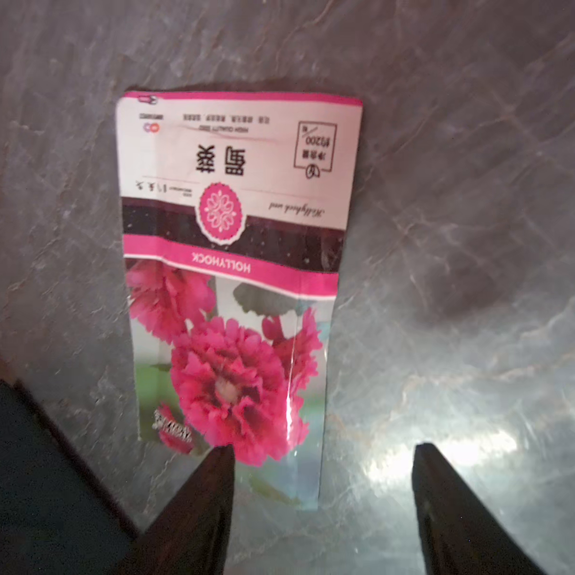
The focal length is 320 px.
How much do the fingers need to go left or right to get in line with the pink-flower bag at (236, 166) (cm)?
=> Left: 3.5 cm
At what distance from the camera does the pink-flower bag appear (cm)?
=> 13.3 cm
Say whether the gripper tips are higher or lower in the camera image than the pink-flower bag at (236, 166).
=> Lower
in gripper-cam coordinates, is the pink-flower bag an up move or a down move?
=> Up
